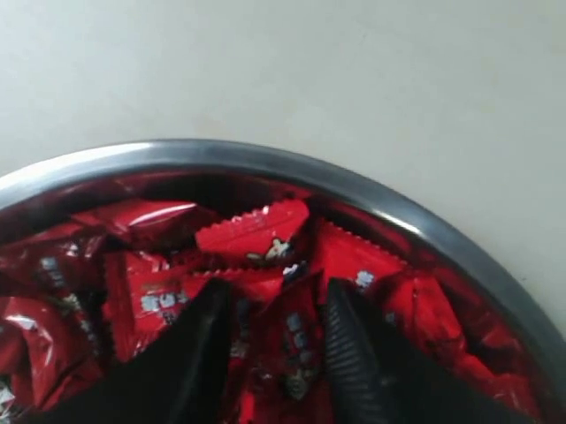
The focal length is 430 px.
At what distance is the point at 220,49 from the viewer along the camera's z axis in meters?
0.150

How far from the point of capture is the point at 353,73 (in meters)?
0.148

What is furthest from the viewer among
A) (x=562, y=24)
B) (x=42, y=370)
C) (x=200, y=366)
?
(x=562, y=24)

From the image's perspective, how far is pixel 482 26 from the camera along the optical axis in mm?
148

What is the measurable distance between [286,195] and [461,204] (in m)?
0.065

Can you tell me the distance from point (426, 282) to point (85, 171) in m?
0.098

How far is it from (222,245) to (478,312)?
0.072 m

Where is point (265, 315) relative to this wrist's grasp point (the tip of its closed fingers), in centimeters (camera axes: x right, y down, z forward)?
(-0.4, 0.2, 0.3)

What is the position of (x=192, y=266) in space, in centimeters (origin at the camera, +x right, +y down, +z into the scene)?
(-2.5, 2.1, 12.3)

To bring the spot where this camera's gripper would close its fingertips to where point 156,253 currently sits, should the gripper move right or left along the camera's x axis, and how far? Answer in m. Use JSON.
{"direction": "left", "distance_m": 0.035}

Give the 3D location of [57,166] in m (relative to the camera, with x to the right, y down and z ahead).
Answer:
(-0.058, -0.007, 0.114)

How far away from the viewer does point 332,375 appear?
119 millimetres

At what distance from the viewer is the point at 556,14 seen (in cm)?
14.7

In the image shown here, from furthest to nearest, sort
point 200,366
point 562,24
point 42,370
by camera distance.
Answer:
point 562,24, point 42,370, point 200,366

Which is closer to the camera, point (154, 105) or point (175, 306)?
point (175, 306)

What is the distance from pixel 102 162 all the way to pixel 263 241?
0.047m

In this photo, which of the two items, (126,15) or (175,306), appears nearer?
(175,306)

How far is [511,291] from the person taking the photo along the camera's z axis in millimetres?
110

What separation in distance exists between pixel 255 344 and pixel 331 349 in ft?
0.070

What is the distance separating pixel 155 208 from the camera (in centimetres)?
12.3

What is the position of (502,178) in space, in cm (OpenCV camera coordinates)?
(7.4, -0.5, 14.6)

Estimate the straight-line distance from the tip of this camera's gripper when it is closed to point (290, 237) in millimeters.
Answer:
20

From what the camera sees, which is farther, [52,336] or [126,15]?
[126,15]

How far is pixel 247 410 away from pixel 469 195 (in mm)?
97

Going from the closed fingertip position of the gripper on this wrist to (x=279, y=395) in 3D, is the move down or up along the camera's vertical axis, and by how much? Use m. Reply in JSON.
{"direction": "down", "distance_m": 0.025}

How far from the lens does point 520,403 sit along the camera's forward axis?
119 millimetres

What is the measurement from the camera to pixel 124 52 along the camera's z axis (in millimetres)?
150
